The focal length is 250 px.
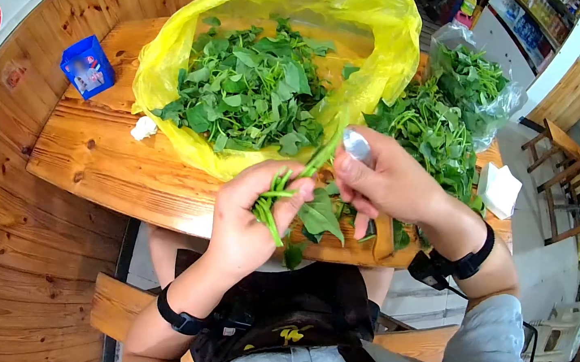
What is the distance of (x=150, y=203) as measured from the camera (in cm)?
38.0

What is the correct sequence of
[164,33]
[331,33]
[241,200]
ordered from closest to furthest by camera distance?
[241,200] < [164,33] < [331,33]

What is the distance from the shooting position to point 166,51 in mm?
394

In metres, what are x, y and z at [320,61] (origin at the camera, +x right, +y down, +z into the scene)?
(0.076, -0.275, 0.530)

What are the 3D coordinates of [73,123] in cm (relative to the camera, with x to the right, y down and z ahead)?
(-51.2, -12.1, 41.7)

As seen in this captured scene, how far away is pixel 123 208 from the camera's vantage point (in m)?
0.371

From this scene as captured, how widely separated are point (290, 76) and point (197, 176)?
0.759 ft

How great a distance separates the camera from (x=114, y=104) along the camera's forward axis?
0.445 metres

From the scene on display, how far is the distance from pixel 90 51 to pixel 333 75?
1.790 feet

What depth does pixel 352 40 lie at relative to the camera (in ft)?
1.827

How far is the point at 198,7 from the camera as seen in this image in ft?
1.161

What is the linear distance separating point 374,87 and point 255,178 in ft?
0.966

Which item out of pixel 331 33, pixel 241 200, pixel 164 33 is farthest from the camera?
pixel 331 33

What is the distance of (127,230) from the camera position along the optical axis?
0.957 m

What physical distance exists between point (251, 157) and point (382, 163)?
0.225 m

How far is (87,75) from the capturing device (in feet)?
1.269

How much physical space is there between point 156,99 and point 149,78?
4.8 cm

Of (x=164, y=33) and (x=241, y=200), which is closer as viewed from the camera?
(x=241, y=200)

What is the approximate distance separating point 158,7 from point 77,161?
0.853 m

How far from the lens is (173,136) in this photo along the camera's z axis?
0.377 metres

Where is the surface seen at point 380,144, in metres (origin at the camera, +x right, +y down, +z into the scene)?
(0.081, -0.031, 0.210)

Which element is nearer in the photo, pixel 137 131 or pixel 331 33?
pixel 137 131
